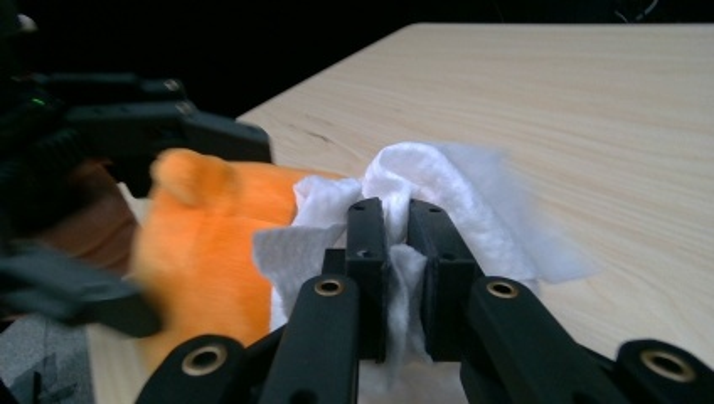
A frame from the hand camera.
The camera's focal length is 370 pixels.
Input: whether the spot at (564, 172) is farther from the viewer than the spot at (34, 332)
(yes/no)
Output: No.
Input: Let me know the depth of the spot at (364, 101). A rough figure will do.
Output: 45 centimetres or so.
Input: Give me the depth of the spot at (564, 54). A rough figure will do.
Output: Roughly 40 centimetres.
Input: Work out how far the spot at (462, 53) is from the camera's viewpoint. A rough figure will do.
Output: Somewhere near 49 centimetres.
